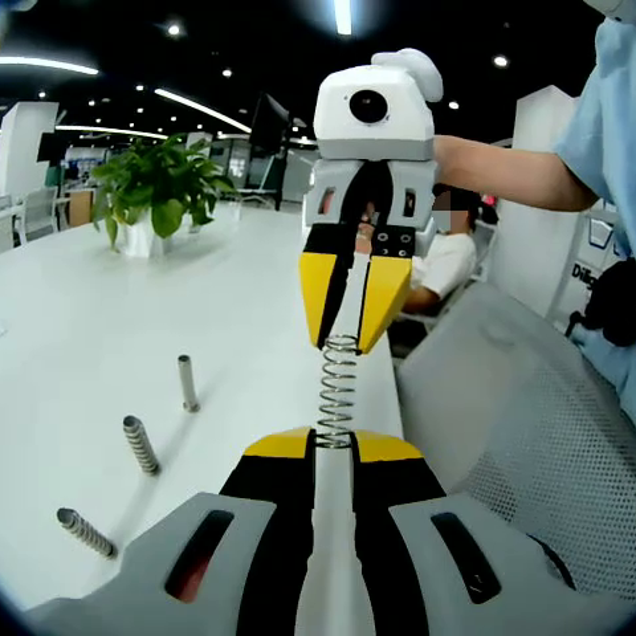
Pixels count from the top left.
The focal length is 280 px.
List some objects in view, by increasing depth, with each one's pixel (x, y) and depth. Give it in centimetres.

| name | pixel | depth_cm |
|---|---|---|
| metal rod | [191, 404] | 22.5 |
| green potted plant | [146, 192] | 45.6 |
| black monitor | [270, 125] | 158.3 |

